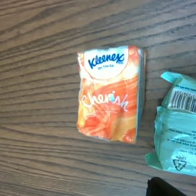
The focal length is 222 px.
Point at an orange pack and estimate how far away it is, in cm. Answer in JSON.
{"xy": [109, 96], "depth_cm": 17.6}
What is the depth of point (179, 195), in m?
0.073
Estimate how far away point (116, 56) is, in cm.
16.8
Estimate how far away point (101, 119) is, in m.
0.184
